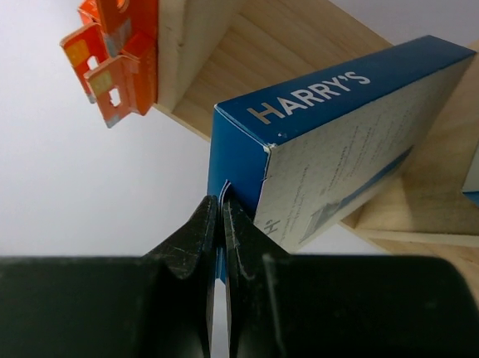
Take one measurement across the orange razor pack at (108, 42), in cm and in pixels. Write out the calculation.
Actual size: about 5.4 cm
Endpoints: (61, 42), (156, 44)
Size in pixels = sqrt((156 - 61)^2 + (44 - 42)^2) = 95 px
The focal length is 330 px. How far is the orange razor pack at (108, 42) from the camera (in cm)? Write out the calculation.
Depth = focal length * actual size / size in pixels = 330 * 5.4 / 95 = 18.8 cm
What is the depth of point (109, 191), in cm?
56.3
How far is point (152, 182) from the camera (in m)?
0.55
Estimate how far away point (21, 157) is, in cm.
56.4
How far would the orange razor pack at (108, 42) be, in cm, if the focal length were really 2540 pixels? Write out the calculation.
Depth = focal length * actual size / size in pixels = 2540 * 5.4 / 95 = 144.4 cm
